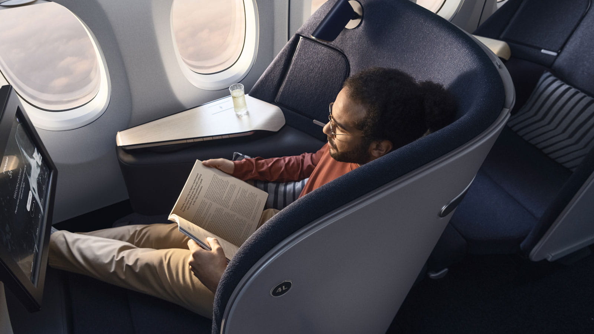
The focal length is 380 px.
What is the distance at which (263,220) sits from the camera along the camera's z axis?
1.47 meters

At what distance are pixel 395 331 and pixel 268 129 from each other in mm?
1046

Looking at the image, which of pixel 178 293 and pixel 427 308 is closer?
pixel 178 293

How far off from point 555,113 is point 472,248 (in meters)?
0.70

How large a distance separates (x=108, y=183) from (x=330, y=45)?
1.41 m

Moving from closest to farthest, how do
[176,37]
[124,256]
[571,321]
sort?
[124,256], [571,321], [176,37]

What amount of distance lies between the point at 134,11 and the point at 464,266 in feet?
6.29

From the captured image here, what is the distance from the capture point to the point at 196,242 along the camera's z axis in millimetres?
1169

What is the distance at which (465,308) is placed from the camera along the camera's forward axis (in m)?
1.68

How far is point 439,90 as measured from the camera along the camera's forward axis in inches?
40.5

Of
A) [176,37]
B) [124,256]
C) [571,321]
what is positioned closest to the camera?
[124,256]

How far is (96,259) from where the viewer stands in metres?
1.35

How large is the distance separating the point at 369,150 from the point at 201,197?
0.63m

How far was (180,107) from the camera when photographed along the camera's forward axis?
206cm

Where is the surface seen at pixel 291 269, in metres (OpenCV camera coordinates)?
(-0.01, 0.20, 0.72)

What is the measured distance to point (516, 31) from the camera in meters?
1.91

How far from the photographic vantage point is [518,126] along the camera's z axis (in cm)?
177

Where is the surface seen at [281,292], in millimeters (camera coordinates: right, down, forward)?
(-31, 252, 754)

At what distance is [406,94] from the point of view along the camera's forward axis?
1072 millimetres

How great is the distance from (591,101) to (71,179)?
241 centimetres

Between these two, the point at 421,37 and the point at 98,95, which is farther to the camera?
the point at 98,95

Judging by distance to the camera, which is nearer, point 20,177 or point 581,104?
point 20,177

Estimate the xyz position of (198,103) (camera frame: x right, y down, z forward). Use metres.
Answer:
(-0.55, -0.35, 2.11)
